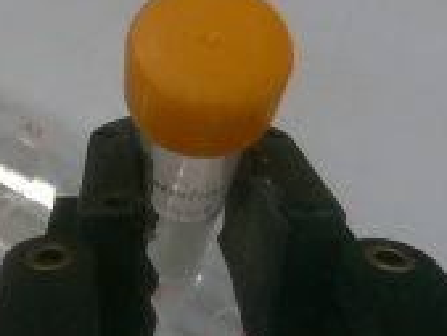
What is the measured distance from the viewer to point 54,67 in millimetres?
249

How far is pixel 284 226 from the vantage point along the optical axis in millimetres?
76

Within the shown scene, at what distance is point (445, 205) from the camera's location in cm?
24.4

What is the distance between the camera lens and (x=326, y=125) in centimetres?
25.6

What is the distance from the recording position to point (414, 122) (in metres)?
0.264

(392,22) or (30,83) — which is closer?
(30,83)

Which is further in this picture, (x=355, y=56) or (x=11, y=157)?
(x=355, y=56)

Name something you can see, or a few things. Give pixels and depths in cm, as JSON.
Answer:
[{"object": "orange-capped tube", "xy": [204, 85], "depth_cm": 6.0}]

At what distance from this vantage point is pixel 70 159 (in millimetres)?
226

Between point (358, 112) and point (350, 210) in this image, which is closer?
point (350, 210)

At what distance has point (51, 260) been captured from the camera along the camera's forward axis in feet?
0.230

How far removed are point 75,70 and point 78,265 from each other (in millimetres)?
198

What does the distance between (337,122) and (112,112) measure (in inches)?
3.80

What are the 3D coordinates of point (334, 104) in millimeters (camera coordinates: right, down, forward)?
(47, -28, 263)

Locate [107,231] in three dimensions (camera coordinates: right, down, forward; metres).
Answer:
(-0.015, 0.008, 0.074)

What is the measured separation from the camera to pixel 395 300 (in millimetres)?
68

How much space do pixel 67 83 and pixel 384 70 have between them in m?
0.146
